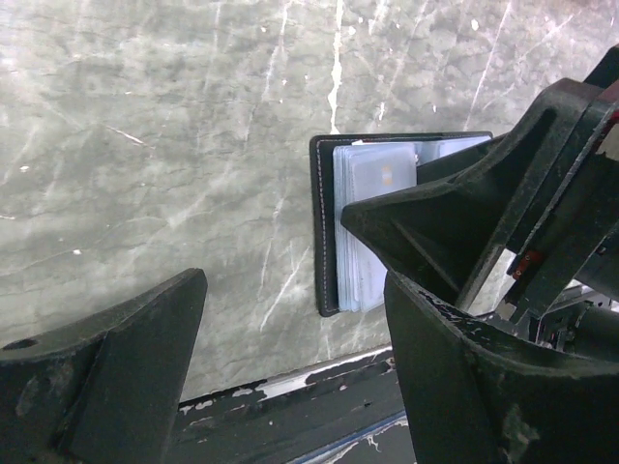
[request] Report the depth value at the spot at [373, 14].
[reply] 0.211 m
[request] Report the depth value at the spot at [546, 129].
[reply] 0.105 m
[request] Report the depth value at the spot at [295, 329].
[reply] 0.221 m
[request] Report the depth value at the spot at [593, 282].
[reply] 0.143 m
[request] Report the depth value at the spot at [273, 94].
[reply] 0.186 m
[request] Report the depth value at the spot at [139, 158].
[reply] 0.158 m
